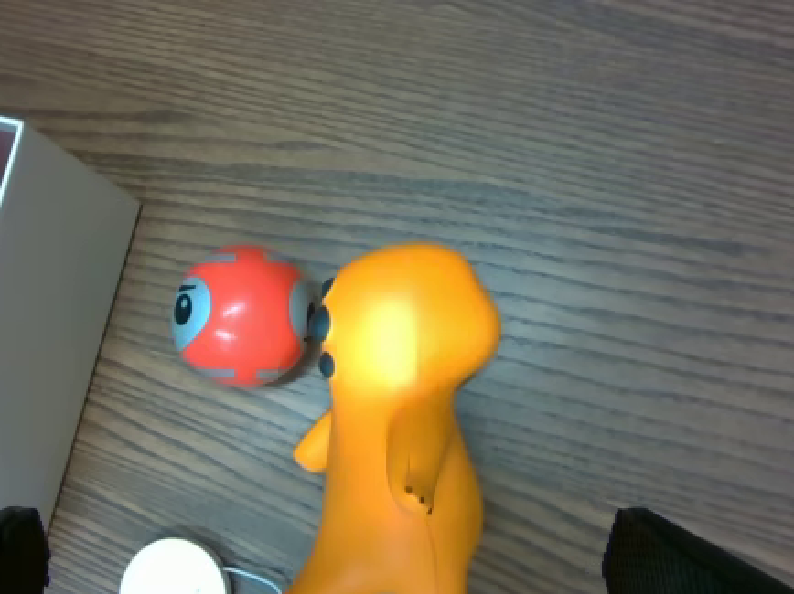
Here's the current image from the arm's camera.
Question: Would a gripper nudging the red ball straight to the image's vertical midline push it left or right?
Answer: right

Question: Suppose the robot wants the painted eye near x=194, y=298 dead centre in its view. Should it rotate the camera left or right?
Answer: left

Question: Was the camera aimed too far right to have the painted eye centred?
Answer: yes

